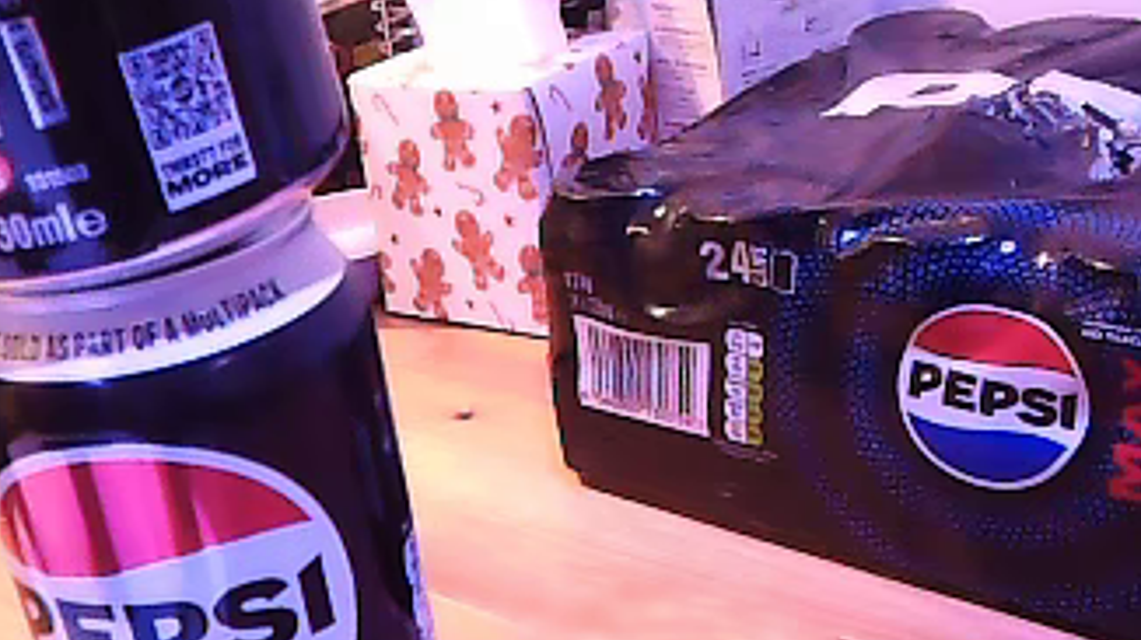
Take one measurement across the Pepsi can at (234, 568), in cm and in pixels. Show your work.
Real size ≈ 6.1 cm
Opposite edges: (27, 622), (410, 523)
Size in pixels = √((410 - 27)² + (622 - 523)²) = 396 px
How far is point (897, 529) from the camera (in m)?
0.511
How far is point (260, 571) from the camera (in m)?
0.226
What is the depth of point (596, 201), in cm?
56.3
